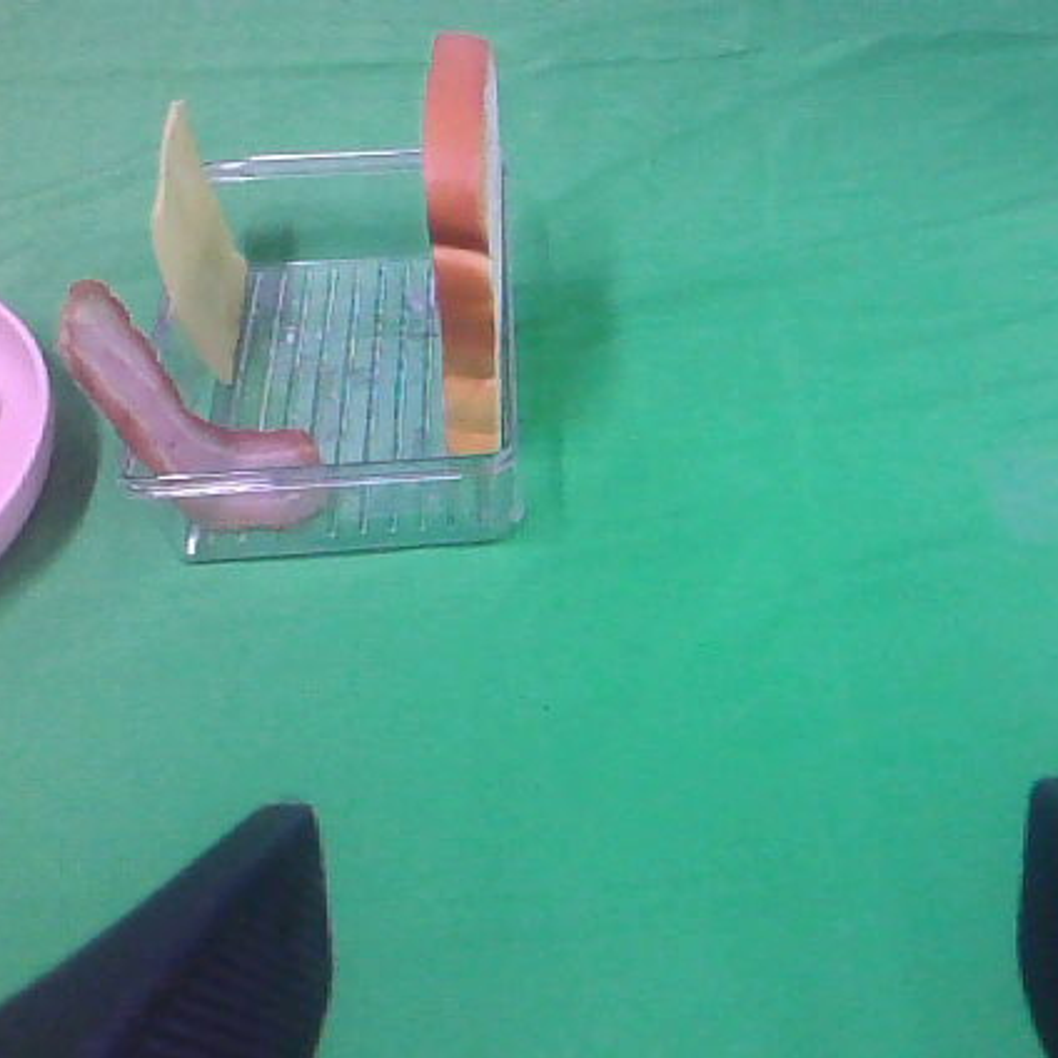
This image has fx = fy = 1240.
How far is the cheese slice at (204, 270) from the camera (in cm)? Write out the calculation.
Actual size ≈ 9.7 cm
Endpoints: (164, 130), (234, 375)
Size in pixels = sqrt((234 - 164)^2 + (375 - 130)^2) = 255 px
Distance = focal length * actual size / size in pixels = 1240 * 9.7 / 255 = 47.2 cm
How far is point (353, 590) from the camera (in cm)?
44.8
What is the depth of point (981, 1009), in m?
0.354
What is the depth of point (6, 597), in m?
0.444
